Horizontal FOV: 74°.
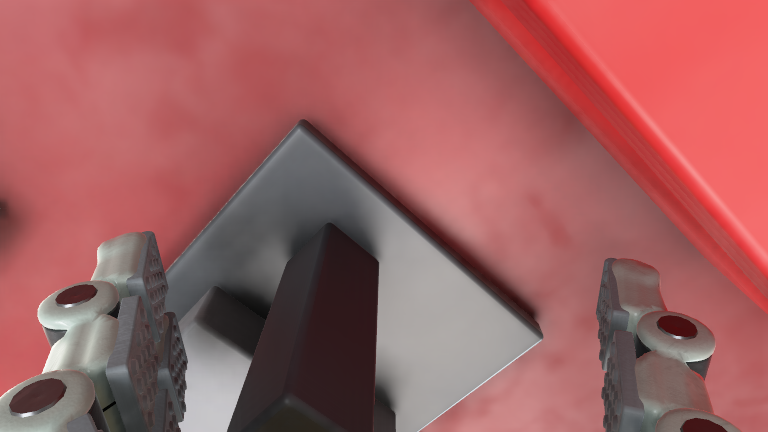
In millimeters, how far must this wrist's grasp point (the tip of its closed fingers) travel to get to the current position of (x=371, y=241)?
34

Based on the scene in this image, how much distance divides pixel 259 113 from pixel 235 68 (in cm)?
1.5

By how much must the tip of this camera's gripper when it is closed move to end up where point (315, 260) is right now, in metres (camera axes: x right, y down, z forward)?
(-0.020, -0.009, 0.005)

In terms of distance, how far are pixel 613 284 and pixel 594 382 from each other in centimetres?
10.6

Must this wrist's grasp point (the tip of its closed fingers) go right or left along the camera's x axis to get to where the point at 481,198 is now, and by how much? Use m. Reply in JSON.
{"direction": "right", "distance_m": 0.034}

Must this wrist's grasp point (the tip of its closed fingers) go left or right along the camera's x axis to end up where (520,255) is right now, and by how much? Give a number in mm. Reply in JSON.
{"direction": "right", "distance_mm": 50}

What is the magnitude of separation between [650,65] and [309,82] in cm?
12.2

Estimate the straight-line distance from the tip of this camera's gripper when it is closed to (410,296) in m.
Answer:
0.042

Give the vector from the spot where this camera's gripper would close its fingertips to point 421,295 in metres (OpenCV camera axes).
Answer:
(0.013, 0.007, 0.040)

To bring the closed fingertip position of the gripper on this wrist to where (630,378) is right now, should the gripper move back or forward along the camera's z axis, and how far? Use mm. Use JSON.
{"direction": "back", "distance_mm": 45}

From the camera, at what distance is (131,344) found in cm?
9.4

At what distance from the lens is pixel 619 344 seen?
10.8 centimetres

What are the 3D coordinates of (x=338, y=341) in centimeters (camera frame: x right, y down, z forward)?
(-1.1, 3.1, 12.5)

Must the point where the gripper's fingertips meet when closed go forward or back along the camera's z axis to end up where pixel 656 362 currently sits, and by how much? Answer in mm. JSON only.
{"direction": "back", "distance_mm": 42}

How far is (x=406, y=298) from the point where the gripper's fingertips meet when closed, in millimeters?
43

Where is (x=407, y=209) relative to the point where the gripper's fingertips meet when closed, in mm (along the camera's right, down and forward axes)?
(8, -24, 34)

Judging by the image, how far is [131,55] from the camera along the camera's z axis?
0.160 m

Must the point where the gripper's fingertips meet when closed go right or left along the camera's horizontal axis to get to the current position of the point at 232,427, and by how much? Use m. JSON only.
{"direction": "left", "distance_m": 0.033}

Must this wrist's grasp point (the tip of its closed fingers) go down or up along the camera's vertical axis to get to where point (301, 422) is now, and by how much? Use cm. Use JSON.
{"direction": "down", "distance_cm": 2.0}

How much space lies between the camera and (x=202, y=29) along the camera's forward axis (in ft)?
0.513
